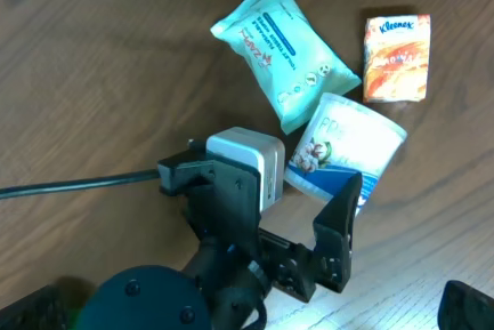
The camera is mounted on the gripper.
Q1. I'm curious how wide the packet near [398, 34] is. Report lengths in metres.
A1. About 0.052 m

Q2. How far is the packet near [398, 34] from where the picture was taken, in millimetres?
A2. About 323 mm

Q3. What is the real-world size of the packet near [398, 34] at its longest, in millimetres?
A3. About 74 mm

